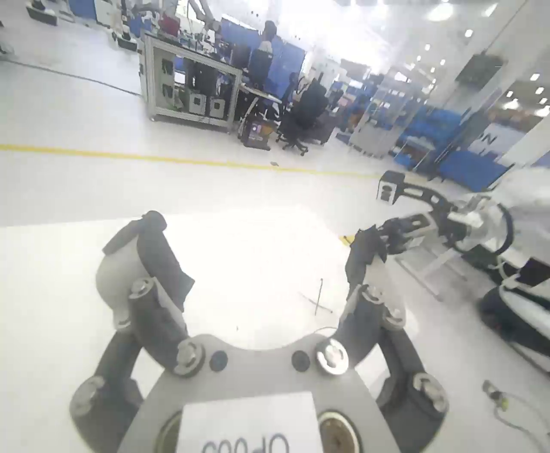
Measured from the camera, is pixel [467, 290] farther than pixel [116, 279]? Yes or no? yes
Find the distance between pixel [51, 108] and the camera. 2.16m
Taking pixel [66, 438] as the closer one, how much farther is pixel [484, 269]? 1.94m
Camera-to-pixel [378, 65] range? 4.81m
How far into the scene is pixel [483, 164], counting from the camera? 4.24m
